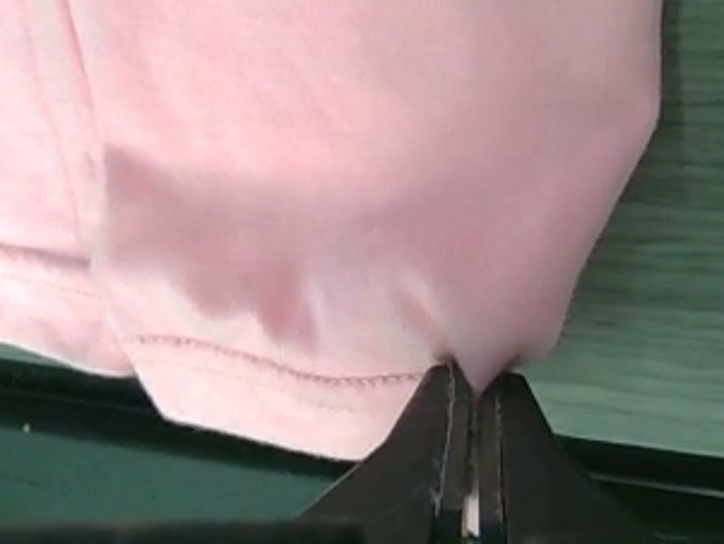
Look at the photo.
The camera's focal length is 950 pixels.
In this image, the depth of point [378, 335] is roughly 16 centimetres.
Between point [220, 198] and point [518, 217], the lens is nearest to point [518, 217].
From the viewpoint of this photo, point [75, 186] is 19 centimetres away.
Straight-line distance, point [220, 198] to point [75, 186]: 3 centimetres.
